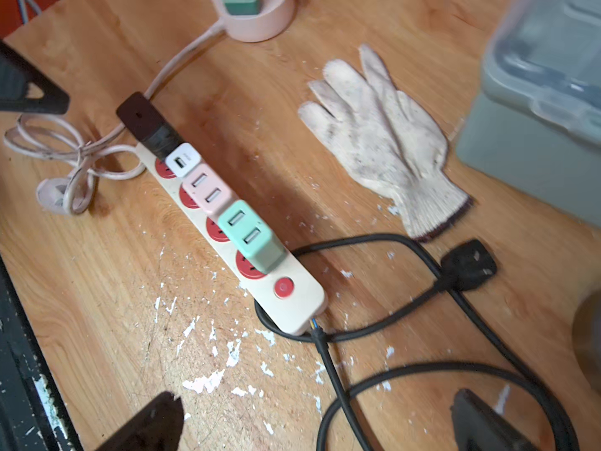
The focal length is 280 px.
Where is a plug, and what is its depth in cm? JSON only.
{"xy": [249, 233], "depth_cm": 19.4}
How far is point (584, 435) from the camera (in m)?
0.212
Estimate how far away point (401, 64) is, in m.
0.324
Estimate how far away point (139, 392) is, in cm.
25.3
